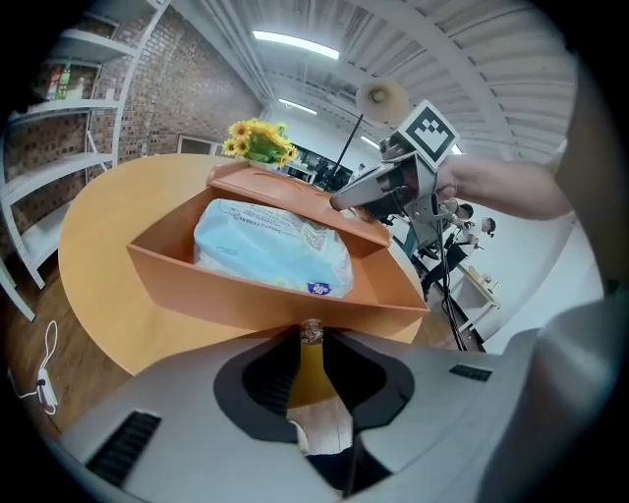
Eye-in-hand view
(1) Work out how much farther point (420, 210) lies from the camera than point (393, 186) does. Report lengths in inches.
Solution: 1.1 inches
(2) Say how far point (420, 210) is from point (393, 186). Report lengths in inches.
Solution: 2.6 inches
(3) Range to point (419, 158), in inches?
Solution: 4.8 inches
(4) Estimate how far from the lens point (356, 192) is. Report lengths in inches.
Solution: 6.6 inches
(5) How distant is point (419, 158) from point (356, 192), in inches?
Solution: 3.1 inches
